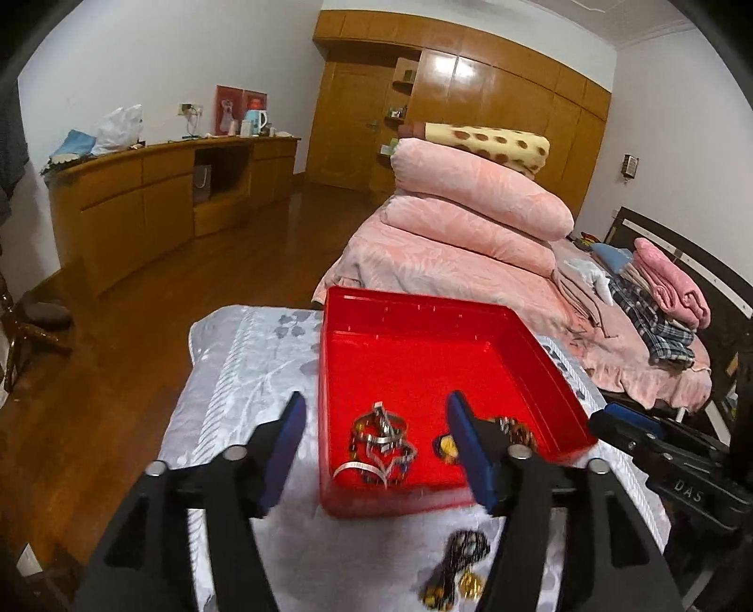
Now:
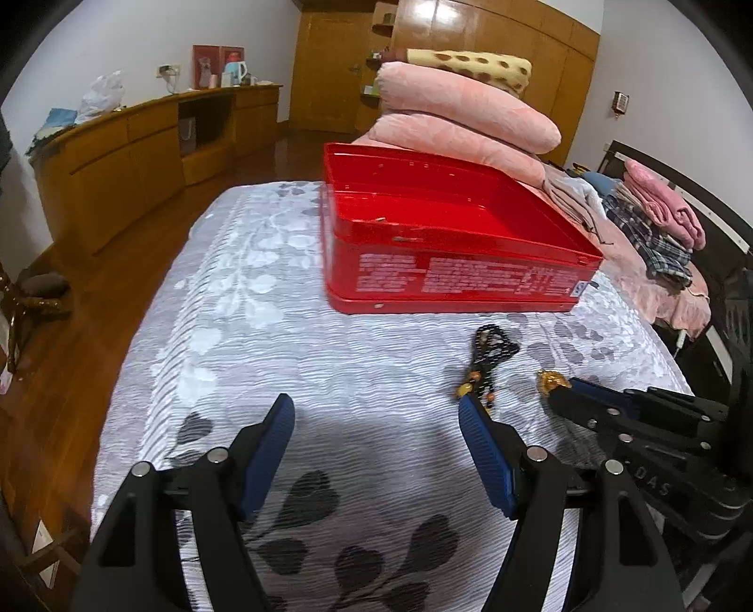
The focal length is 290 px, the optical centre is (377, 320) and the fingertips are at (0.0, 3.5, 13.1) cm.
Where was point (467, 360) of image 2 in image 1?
[441, 560]
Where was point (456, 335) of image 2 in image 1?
[435, 537]
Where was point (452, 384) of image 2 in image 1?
[425, 583]
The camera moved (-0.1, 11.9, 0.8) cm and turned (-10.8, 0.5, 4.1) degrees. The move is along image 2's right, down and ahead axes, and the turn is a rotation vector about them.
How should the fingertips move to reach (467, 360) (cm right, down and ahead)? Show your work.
Same point in image 1: (441, 560)
Lens distortion: too large to triangulate
Estimated depth ≈ 18.4 cm
Right of the camera ≈ 6.0 cm
Down from the camera ≈ 2.6 cm
Offset = (right, down, depth) - fingertips = (6.0, 2.6, 18.4) - (0.0, 3.5, 13.1) = (6.0, -0.9, 5.3) cm
Is that point where the fingertips would close? no
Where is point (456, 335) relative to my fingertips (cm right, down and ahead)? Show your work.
Same point in image 1: (435, 537)
Lens distortion: too large to triangulate
Estimated depth ≈ 19.9 cm
Right of the camera ≈ 5.6 cm
Down from the camera ≈ 1.1 cm
Offset = (right, down, depth) - fingertips = (5.6, 1.1, 19.9) - (0.0, 3.5, 13.1) = (5.6, -2.4, 6.8) cm
Is that point where the fingertips would close? no
